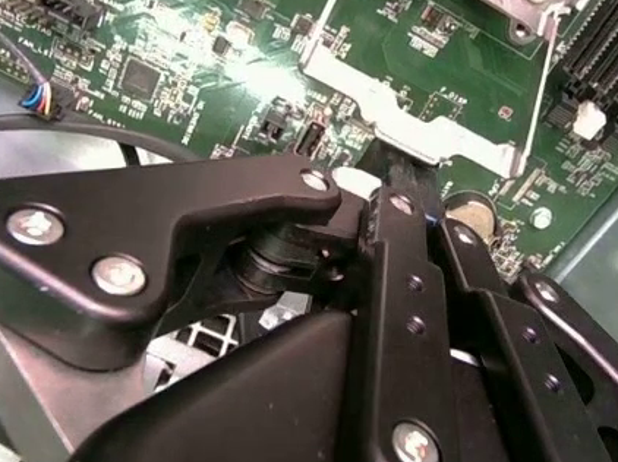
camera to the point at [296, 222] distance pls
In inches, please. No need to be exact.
4
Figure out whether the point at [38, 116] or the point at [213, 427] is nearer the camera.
point at [213, 427]
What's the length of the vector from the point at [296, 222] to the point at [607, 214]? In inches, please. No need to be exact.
6
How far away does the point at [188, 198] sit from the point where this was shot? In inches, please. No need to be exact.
4
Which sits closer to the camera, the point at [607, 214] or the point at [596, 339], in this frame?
point at [596, 339]
